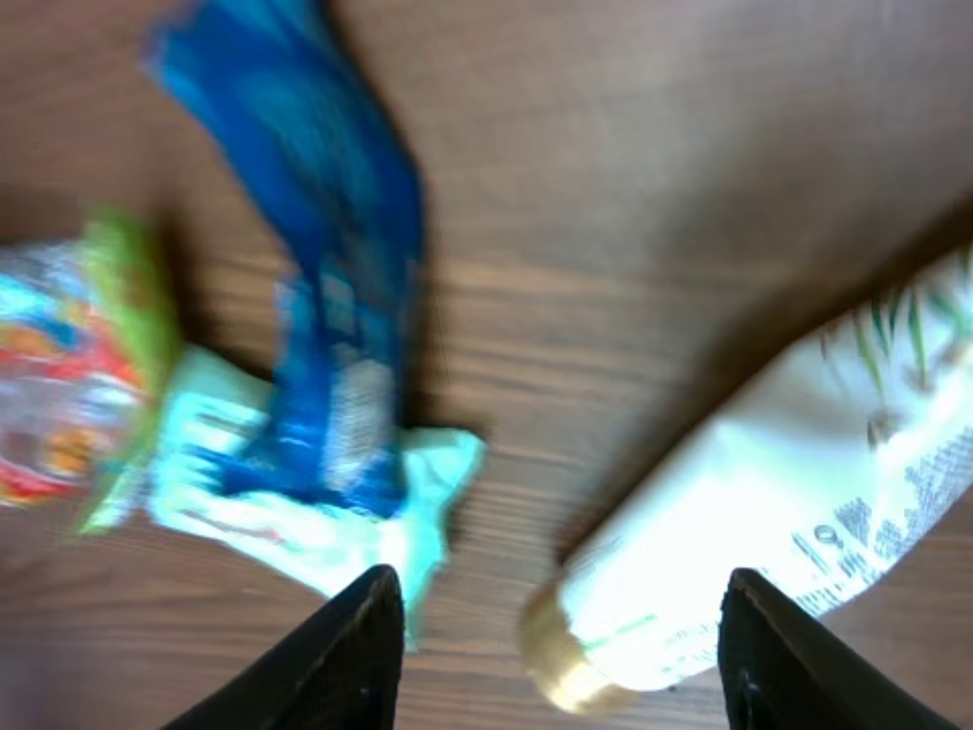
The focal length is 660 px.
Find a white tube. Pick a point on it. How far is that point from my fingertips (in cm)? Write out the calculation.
Where the fingertips would meet: at (555, 603), depth ≈ 9.5 cm
White tube: at (821, 469), depth ≈ 15.9 cm
Ahead = object depth − fingertip depth = 15.9 − 9.5 = 6.4 cm
Right of the fingertips ≈ 6.4 cm
Down from the fingertips ≈ -0.9 cm
Total distance = √(ahead² + right² + down²) = √(6.4² + 6.4² + (-0.9)²) = 9.1 cm
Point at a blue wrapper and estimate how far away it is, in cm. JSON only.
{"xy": [250, 61], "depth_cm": 17.4}
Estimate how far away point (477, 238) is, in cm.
21.1
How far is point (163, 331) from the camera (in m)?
0.234
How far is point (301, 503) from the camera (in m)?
0.225
